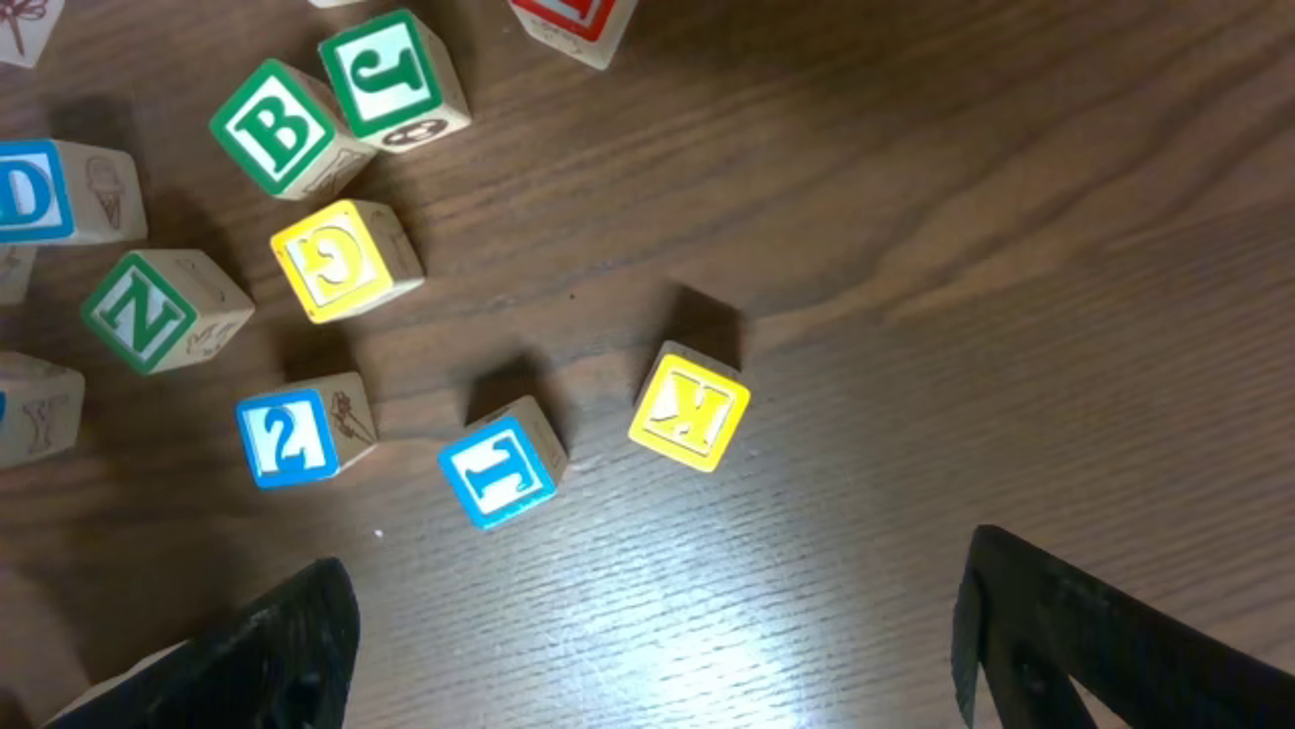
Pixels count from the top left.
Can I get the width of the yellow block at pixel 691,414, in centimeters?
about 3.0 cm
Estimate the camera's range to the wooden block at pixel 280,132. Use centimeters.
about 19.7 cm
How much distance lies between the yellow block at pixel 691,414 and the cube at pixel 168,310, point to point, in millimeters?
about 169 mm
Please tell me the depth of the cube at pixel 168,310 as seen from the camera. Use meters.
about 0.207 m
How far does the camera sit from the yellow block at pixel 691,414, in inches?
about 8.1 in
